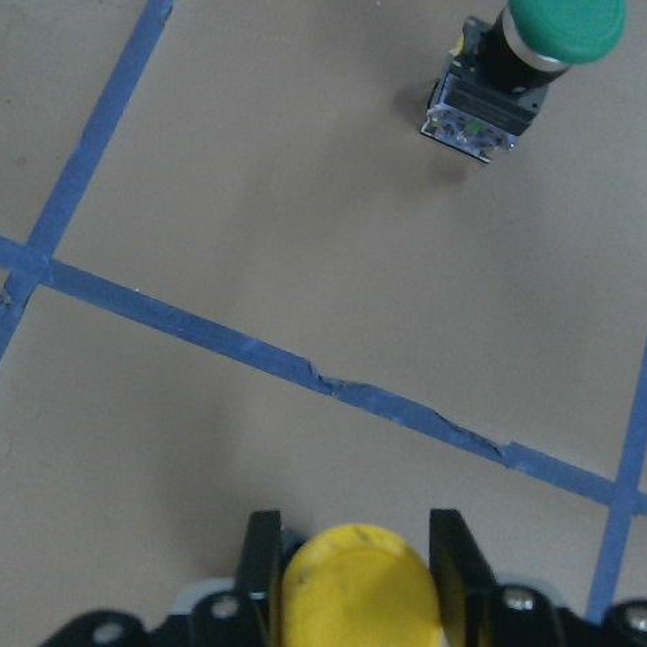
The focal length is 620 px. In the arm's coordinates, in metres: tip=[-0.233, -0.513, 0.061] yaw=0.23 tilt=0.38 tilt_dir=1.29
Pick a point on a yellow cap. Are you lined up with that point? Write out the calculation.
Yellow cap: at (356, 587)
Spot straight below the gripper: (354, 553)
Offset right in the image ≈ -0.004 m
Offset up in the image ≈ -0.006 m
Image right, in the arm's axes = (cos(yaw), sin(yaw)) = (cos(0.23), sin(0.23)) = (0.974, 0.228)
Image up, in the arm's axes = (-sin(yaw), cos(yaw)) = (-0.228, 0.974)
Move = offset right × image right + offset up × image up = -0.004 × (0.974, 0.228) + (-0.006) × (-0.228, 0.974) = (-0.003, -0.007) m
Goal = tip + move = (-0.233, -0.513) + (-0.003, -0.007) = (-0.236, -0.520) m
Distance to move = √((-0.003)² + (-0.007)²) = 0.008 m
Lined up (within 0.02 m)? 0.008 < 0.02, so yes
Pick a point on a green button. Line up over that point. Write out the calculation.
Green button: at (572, 33)
Spot straight below the gripper: (354, 553)
Offset right in the image ≈ 0.065 m
Offset up in the image ≈ 0.145 m
Image right, in the arm's axes = (cos(yaw), sin(yaw)) = (cos(0.23), sin(0.23)) = (0.974, 0.228)
Image up, in the arm's axes = (-sin(yaw), cos(yaw)) = (-0.228, 0.974)
Move = offset right × image right + offset up × image up = 0.065 × (0.974, 0.228) + 0.145 × (-0.228, 0.974) = (0.030, 0.156) m
Goal = tip + move = (-0.233, -0.513) + (0.030, 0.156) = (-0.203, -0.357) m
Distance to move = √(0.030² + 0.156²) = 0.159 m
Lined up before moving (within 0.02 m)? 0.159 ≥ 0.02, so no
